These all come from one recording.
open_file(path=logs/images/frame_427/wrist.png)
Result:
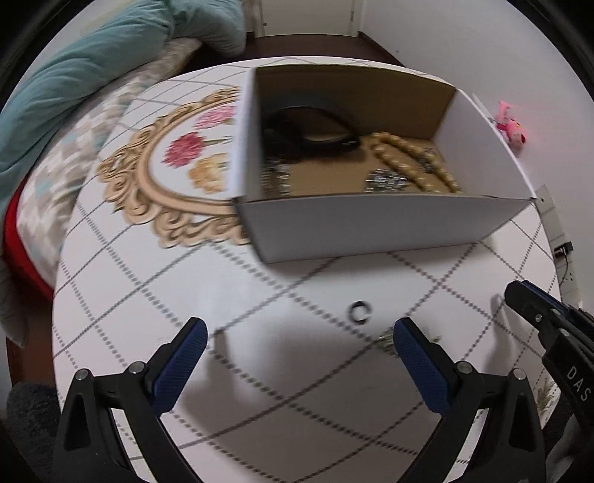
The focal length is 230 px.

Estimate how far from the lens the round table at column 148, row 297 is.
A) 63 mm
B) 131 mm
B

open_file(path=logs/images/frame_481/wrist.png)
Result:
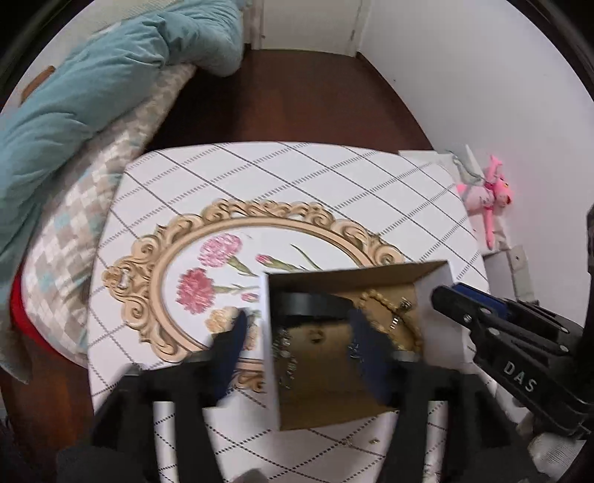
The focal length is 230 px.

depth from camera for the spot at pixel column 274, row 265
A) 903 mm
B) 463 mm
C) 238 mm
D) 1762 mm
C

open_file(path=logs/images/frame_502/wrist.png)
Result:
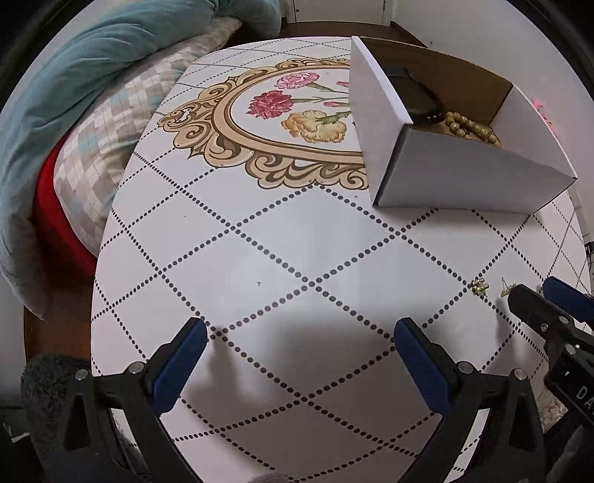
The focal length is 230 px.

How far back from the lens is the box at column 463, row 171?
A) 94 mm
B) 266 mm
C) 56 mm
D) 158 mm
A

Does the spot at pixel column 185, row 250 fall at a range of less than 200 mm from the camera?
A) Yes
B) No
A

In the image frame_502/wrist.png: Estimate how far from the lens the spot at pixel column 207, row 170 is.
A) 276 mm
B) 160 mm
B

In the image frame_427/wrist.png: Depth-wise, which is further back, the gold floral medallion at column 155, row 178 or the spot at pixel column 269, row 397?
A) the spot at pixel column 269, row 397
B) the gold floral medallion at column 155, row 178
B

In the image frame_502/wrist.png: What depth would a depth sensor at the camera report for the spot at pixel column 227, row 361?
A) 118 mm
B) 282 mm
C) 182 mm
A

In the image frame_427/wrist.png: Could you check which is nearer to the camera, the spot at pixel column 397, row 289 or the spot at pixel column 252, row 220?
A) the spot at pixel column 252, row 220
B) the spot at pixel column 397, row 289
A

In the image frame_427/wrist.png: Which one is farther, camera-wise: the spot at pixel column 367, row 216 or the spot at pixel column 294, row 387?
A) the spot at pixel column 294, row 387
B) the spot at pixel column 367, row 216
A

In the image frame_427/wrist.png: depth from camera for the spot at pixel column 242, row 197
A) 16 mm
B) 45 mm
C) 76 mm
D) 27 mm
C

